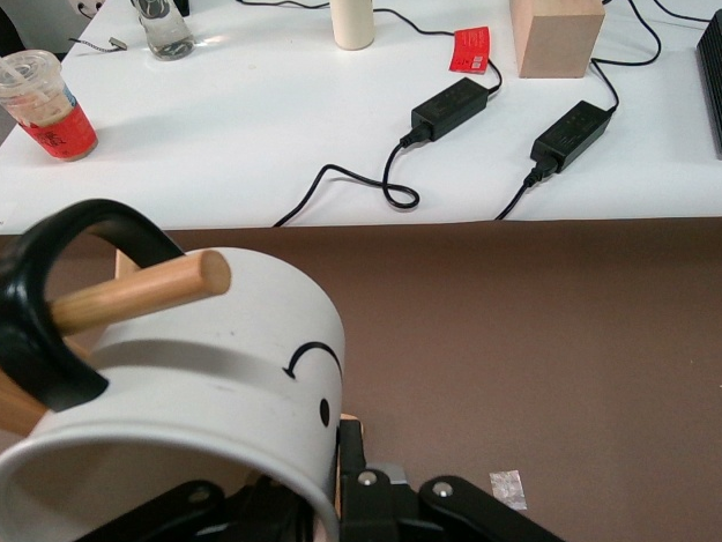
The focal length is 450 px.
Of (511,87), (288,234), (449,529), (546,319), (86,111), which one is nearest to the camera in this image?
(449,529)

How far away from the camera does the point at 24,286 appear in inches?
3.98

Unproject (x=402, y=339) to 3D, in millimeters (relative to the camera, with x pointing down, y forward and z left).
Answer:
(67, 440, -41)

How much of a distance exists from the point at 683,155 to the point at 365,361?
0.484m

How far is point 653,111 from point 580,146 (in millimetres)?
153

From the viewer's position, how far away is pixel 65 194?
598 mm

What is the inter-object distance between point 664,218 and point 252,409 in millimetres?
541

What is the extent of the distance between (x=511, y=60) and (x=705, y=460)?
59.1cm

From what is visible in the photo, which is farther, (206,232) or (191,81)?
(191,81)

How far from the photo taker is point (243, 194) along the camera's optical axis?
575mm

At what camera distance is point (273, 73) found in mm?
723

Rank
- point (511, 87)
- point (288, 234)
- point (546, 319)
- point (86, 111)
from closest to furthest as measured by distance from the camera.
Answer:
point (546, 319)
point (288, 234)
point (511, 87)
point (86, 111)

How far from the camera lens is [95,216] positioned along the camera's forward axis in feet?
0.416

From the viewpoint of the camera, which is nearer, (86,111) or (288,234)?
(288,234)

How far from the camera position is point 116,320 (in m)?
0.101

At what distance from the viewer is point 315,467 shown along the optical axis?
119 mm

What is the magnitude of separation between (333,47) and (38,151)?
480 mm

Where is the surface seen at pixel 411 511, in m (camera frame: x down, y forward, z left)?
(0.060, 0.110, -0.013)

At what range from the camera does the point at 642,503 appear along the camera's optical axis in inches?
13.60

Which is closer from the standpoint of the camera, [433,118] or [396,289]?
[396,289]

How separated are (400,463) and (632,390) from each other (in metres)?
0.218

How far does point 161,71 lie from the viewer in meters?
0.751

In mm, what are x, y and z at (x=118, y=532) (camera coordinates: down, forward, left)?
(57, 96, 53)
